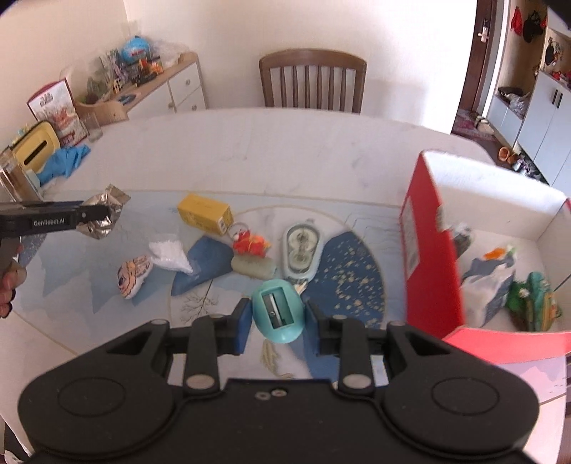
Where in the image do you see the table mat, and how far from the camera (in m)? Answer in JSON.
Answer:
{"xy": [360, 285], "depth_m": 0.291}

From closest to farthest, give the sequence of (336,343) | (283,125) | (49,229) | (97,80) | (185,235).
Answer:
(336,343), (49,229), (185,235), (283,125), (97,80)

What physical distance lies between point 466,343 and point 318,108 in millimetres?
1189

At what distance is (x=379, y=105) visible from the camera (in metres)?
1.105

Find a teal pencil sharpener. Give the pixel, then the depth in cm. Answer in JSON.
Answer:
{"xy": [277, 311], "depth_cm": 12.8}

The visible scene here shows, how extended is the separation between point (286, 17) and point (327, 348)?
4.105 ft

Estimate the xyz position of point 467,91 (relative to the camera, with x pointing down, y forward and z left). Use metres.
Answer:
(-1.699, 2.040, -2.052)

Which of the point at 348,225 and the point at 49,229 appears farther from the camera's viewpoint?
the point at 348,225

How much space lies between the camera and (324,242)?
33.0 cm

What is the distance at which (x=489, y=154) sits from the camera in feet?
5.728

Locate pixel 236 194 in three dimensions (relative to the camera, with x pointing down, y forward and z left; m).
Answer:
(-0.078, 0.395, 0.066)

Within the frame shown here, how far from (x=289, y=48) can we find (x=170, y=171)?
0.924m

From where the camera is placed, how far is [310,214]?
361 mm

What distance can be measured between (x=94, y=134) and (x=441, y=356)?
0.871 meters

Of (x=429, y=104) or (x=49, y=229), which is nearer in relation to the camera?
(x=49, y=229)

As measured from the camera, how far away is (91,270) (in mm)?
323

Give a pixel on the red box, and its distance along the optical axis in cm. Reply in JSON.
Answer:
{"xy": [428, 257], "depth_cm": 22.4}

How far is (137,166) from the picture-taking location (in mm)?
474

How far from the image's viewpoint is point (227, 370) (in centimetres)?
24.1

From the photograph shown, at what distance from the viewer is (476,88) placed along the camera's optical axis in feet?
6.444
